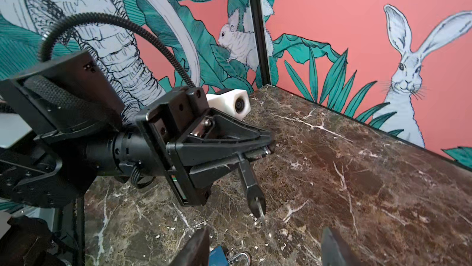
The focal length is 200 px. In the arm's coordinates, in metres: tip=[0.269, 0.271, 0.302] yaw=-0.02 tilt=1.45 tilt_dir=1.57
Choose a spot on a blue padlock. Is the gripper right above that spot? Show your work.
Blue padlock: pixel (219, 263)
Going straight down, the gripper lands: below the picture
Offset right in the picture ≈ -0.108 m
Offset up in the picture ≈ 0.114 m
Picture right, in the arm's axes = (cos(yaw), sin(yaw)) = (cos(-0.02), sin(-0.02)) = (1.000, -0.020)
Picture up, in the arm's axes = (-sin(yaw), cos(yaw)) = (0.020, 1.000)
Move = offset right · picture right + offset up · picture up = -0.108 · (1.000, -0.020) + 0.114 · (0.020, 1.000) = (-0.106, 0.116) m
Target = tip + move = (0.269, 0.271) + (-0.106, 0.116) = (0.163, 0.387) m
Length of the move = √((-0.106)² + 0.116²) = 0.157 m
Lined up (within 0.02 m)? 0.157 ≥ 0.02, so no
